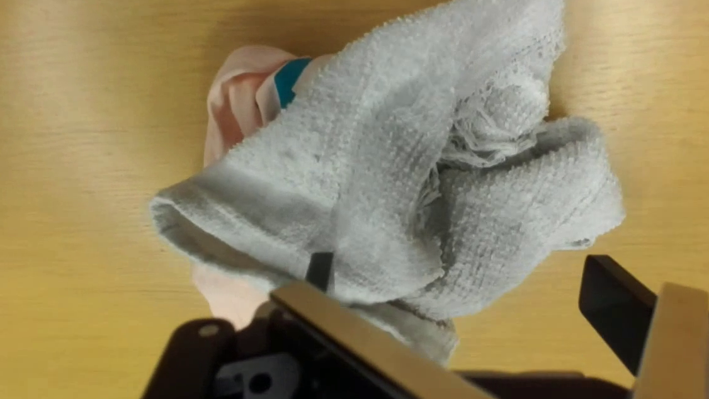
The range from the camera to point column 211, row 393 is 9cm.
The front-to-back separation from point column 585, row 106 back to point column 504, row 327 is 9cm.
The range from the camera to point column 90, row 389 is 45cm.
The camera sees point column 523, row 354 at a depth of 37cm.
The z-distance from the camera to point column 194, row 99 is 30cm.
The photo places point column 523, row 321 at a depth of 36cm.
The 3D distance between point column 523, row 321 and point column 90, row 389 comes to 41cm.
